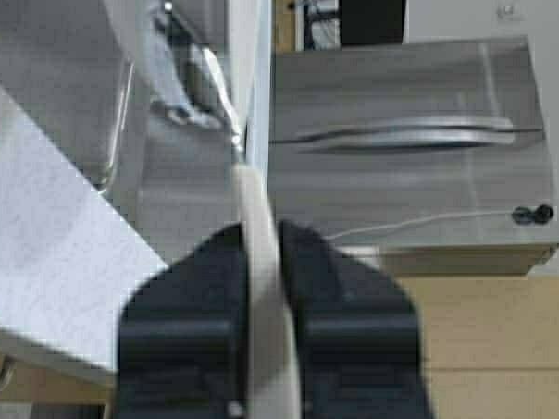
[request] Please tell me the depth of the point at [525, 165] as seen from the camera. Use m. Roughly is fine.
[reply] 2.1
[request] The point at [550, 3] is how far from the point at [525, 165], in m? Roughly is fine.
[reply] 1.6
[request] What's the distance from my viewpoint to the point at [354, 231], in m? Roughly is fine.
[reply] 2.0
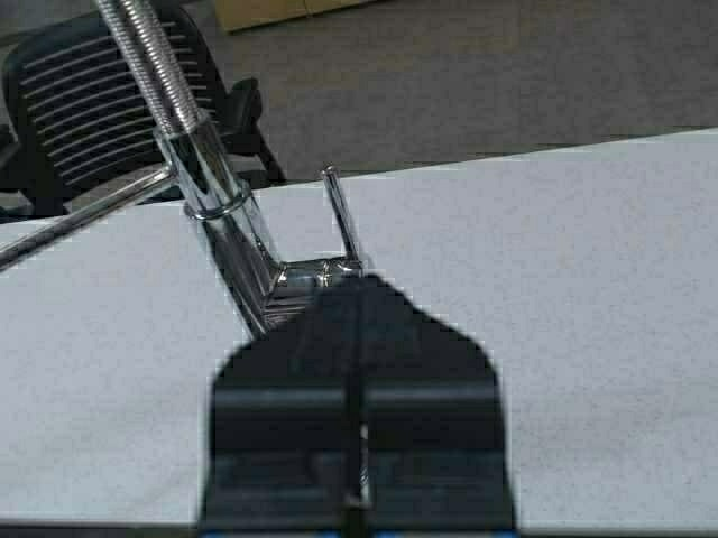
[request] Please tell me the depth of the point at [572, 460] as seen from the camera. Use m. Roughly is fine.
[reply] 0.5
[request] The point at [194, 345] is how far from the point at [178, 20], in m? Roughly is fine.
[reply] 0.8
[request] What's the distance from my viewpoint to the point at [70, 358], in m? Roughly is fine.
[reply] 0.8
